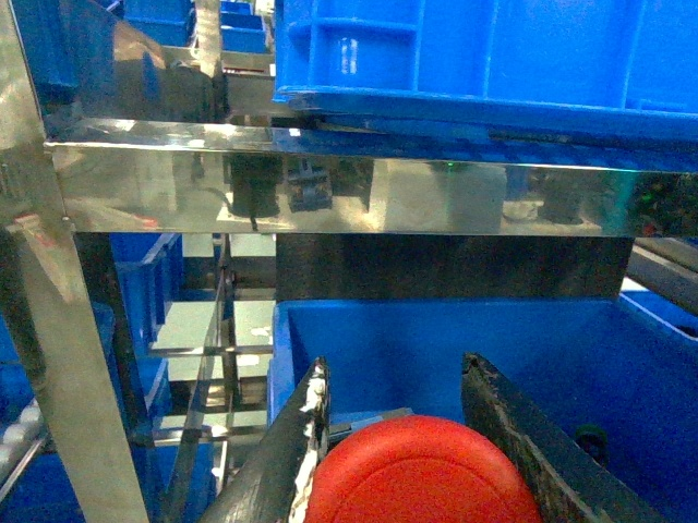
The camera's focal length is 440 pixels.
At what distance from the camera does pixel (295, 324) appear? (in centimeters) 51.6 centimeters
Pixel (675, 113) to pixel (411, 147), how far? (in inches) 4.6 inches
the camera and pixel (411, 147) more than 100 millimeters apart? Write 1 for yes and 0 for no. 1
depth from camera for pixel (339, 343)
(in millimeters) 538 millimeters
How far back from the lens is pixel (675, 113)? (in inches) 7.6 inches
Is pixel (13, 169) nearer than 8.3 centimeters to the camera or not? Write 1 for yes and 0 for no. 0
